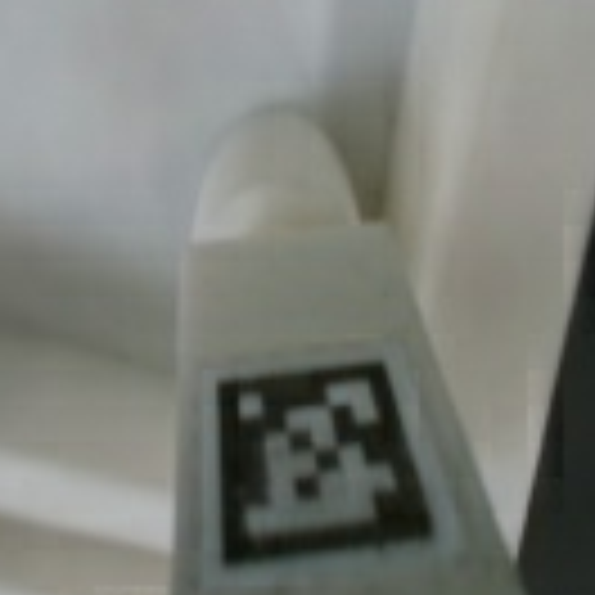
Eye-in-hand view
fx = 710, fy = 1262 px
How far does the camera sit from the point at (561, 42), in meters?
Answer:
0.108m
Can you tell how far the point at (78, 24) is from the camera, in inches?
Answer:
5.0in
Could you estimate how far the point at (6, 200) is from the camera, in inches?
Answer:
5.3in
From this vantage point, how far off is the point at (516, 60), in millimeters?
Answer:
108mm
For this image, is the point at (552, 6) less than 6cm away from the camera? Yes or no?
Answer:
no
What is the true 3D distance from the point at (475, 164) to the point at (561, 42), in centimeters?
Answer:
1.6cm
